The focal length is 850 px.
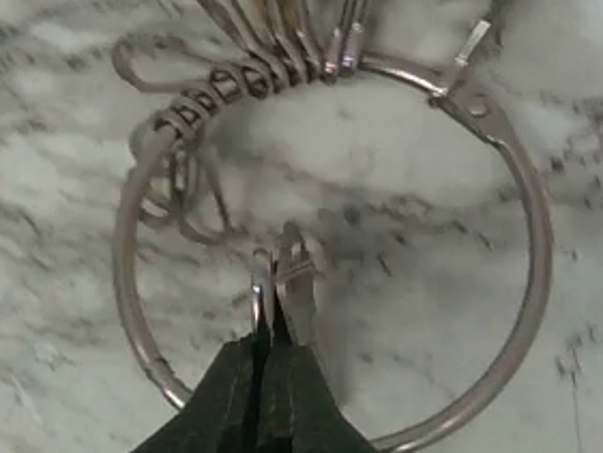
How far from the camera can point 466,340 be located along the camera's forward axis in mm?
190

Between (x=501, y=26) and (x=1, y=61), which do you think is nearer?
(x=501, y=26)

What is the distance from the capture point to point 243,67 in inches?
7.15

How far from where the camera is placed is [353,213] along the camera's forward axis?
188 millimetres

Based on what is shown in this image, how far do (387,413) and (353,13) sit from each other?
0.304 ft

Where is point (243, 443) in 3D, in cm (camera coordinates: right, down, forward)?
(-0.7, 2.5, 9.9)

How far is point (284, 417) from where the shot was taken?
0.105m

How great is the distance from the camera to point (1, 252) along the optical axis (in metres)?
0.217

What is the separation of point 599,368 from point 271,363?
0.292ft

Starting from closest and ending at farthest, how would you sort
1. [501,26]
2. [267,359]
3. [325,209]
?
[267,359], [501,26], [325,209]

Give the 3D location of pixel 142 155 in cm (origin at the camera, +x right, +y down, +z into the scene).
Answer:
(-3.6, -1.6, 19.4)

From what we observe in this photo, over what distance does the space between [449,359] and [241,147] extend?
0.222 ft

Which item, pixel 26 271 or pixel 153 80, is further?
pixel 26 271

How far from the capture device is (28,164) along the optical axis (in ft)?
0.677

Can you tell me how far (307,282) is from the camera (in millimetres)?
193

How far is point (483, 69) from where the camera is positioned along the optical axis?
0.172 m

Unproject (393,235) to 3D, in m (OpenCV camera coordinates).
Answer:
(0.020, 0.002, 0.188)

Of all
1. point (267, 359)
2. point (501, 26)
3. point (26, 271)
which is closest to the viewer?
point (267, 359)

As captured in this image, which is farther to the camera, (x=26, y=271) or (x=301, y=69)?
(x=26, y=271)

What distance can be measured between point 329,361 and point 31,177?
3.37 inches

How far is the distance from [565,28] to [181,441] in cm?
11.4

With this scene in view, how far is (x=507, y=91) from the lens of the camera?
172 mm
